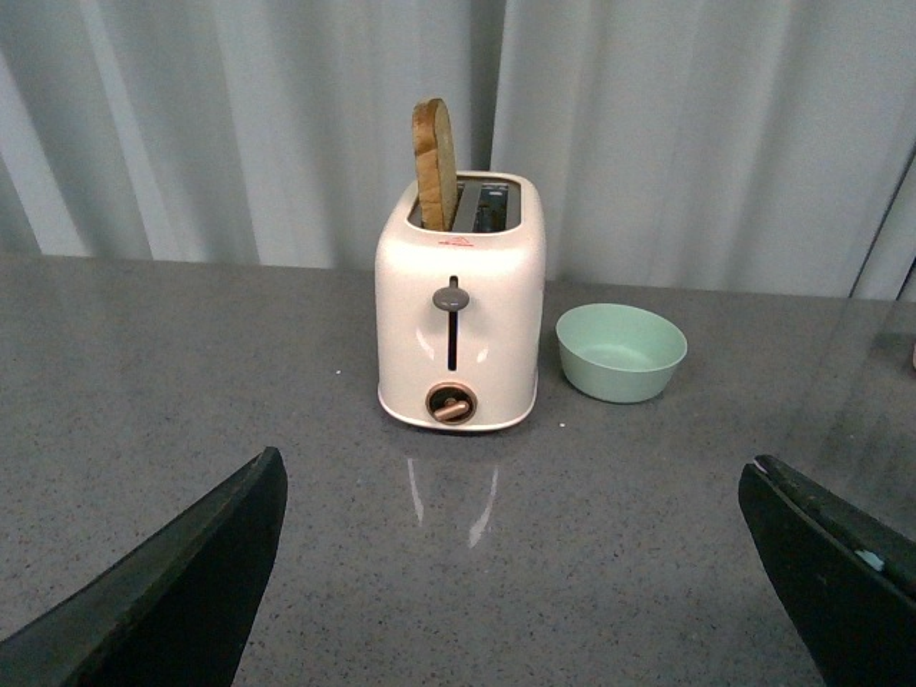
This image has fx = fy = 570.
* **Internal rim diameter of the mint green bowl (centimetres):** 11.3
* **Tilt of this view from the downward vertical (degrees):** 60
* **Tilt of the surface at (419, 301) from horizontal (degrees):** 89
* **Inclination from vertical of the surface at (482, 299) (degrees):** 7
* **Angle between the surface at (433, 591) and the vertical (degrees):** 90
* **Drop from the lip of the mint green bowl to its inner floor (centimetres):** 4.0
